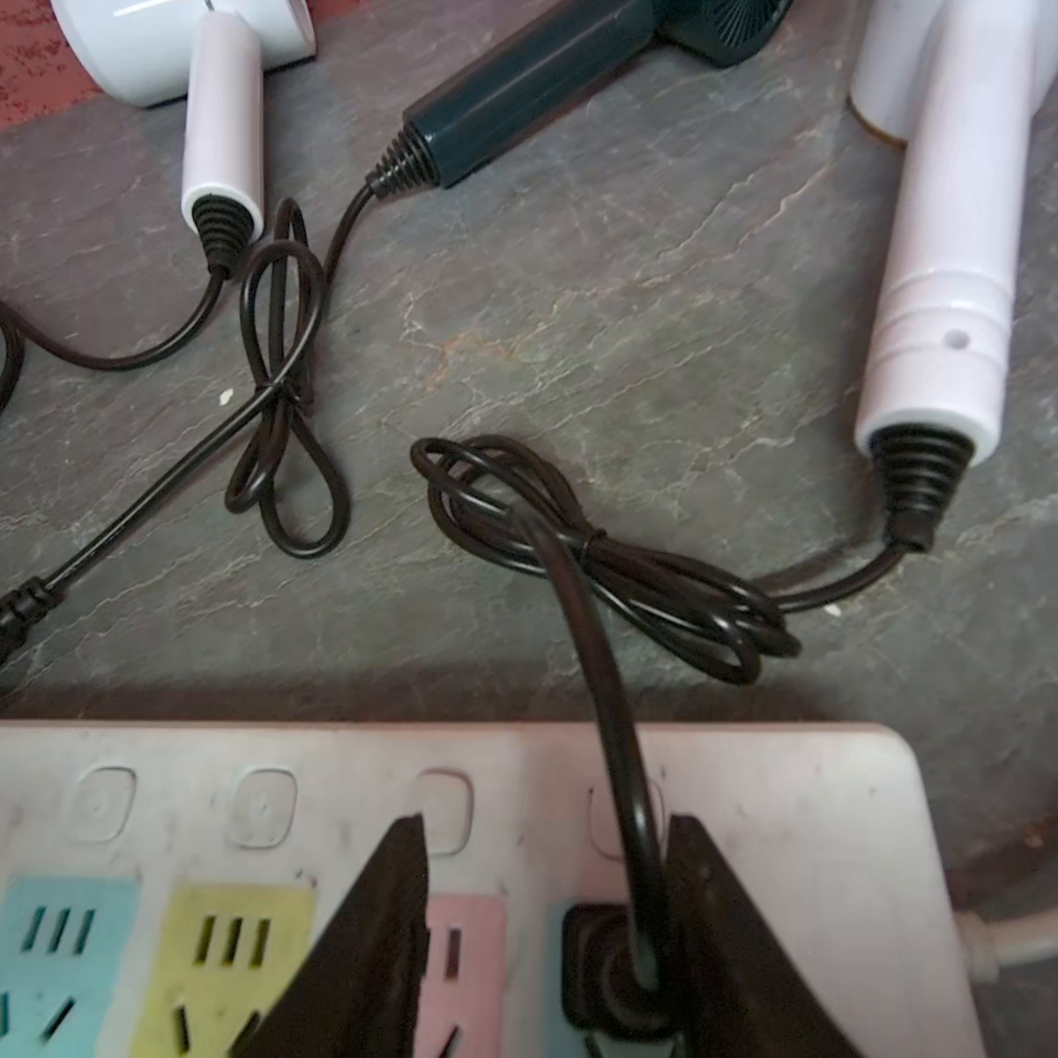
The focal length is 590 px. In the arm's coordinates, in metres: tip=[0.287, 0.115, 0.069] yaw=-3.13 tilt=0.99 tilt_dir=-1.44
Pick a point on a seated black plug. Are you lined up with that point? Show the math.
Seated black plug: at (595, 962)
Spot straight below the gripper: (576, 861)
Error right in the image ≈ 0.004 m
Error up in the image ≈ -0.015 m
Image right, in the arm's axes = (cos(yaw), sin(yaw)) = (cos(-3.13), sin(-3.13)) = (-1.000, -0.012)
Image up, in the arm's axes = (-sin(yaw), cos(yaw)) = (0.012, -1.000)
Move = error right × image right + error up × image up = 0.004 × (-1.000, -0.012) + (-0.015) × (0.012, -1.000) = (-0.004, 0.015) m
Goal = tip + move = (0.287, 0.115) + (-0.004, 0.015) = (0.283, 0.130) m
Length of the move = √((-0.004)² + 0.015²) = 0.016 m
Lined up (within 0.02 m)? 0.016 < 0.02, so yes
